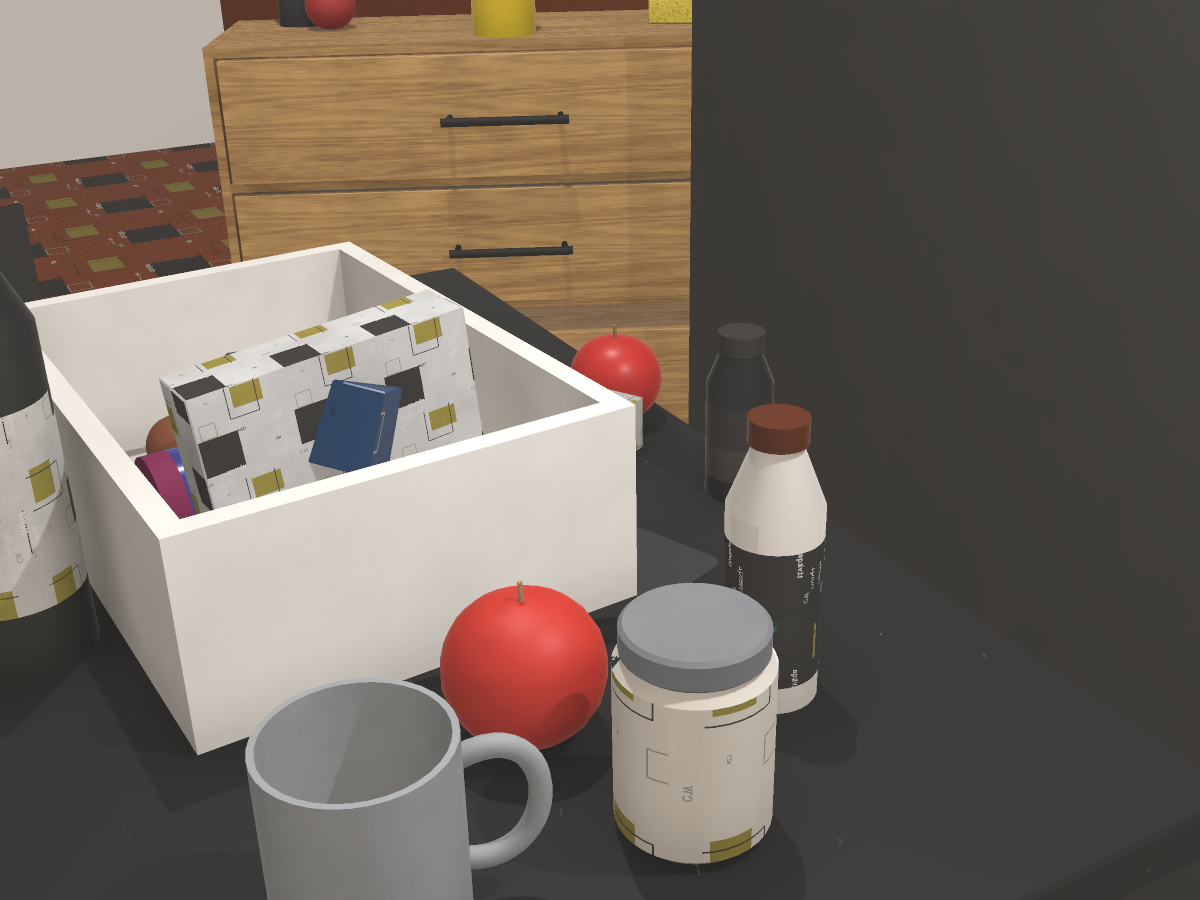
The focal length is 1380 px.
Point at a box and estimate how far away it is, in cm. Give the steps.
Location: (286, 387)
Opposite edges: (176, 439), (470, 358)
Size in pixels = sqrt((470 - 176)**2 + (439 - 358)**2) = 305 px
Actual size ~ 16.6 cm
Depth = focal length * actual size / size in pixels = 1380 * 16.6 / 305 = 75.1 cm
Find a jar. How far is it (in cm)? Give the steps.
Location: (694, 722)
Opposite edges: (695, 583), (695, 863)
Size in pixels = 863 - 583 = 280 px
Actual size ~ 11.9 cm
Depth = focal length * actual size / size in pixels = 1380 * 11.9 / 280 = 58.6 cm
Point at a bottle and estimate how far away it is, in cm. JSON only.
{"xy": [732, 401], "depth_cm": 86.7}
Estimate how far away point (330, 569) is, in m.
0.674
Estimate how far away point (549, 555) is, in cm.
74.9
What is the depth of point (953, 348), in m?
1.162
